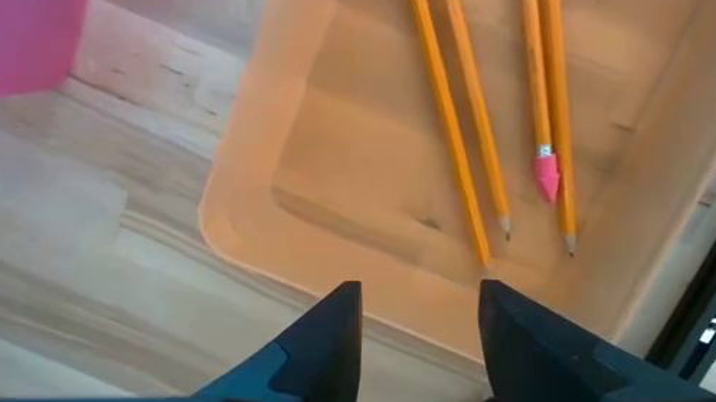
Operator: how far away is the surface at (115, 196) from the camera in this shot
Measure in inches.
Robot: 11.0 in
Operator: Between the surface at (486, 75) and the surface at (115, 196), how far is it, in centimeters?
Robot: 22.0 cm
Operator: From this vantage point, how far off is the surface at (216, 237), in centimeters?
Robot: 20.8 cm
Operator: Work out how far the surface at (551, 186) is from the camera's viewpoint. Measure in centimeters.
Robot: 23.8 cm
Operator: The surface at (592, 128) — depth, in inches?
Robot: 9.4 in
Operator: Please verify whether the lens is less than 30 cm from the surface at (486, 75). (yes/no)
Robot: yes
